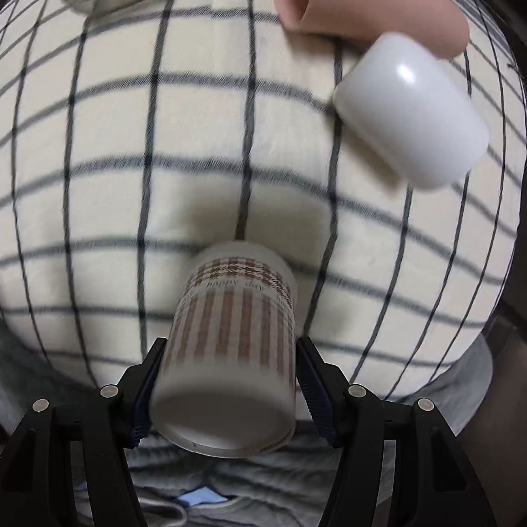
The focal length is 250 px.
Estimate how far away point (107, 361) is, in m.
0.186
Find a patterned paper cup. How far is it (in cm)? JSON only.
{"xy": [223, 396], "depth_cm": 7.3}
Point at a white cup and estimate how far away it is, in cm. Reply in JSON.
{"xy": [398, 99], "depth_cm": 6.0}
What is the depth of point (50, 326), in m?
0.176
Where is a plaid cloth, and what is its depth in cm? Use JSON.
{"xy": [144, 136], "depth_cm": 11.5}
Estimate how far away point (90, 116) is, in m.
0.108
